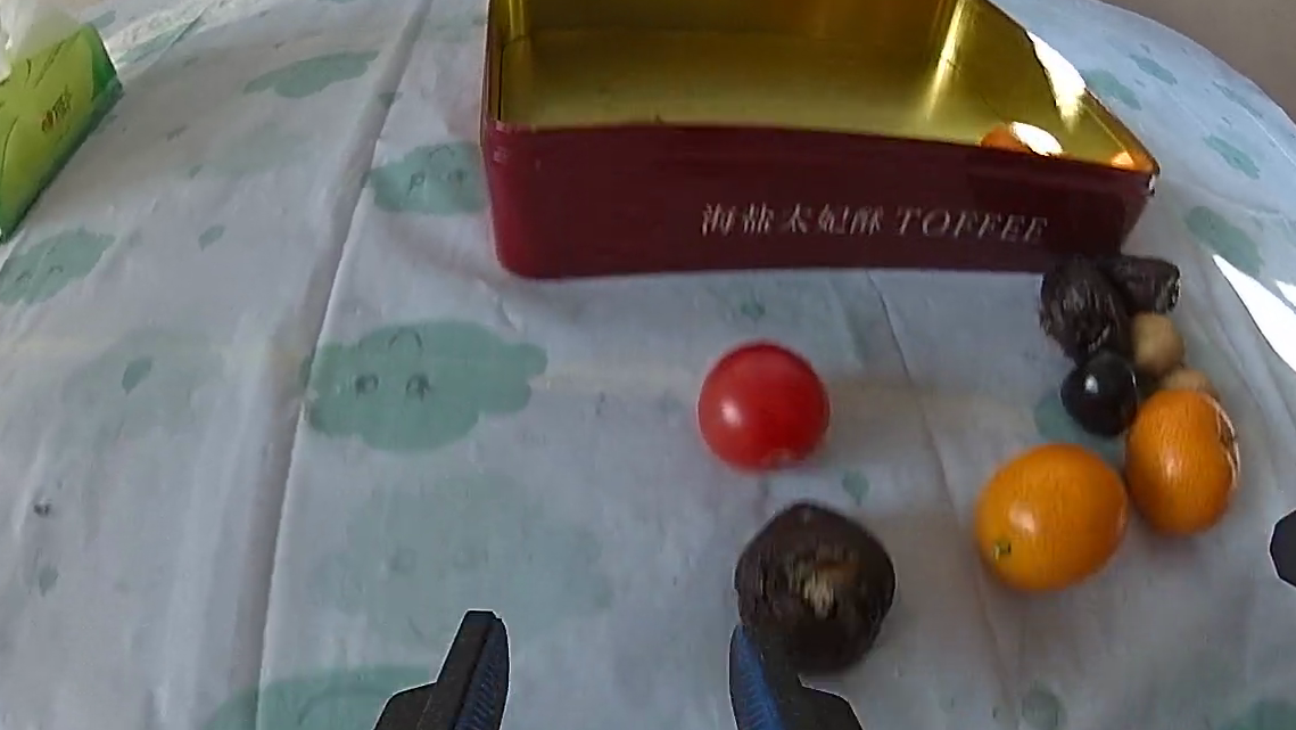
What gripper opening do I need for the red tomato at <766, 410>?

roughly 3.0cm

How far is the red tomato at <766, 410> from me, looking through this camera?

roughly 15.1cm

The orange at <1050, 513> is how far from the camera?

roughly 13.3cm

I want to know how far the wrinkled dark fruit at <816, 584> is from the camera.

roughly 13.1cm

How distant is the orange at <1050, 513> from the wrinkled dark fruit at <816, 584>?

roughly 5.9cm

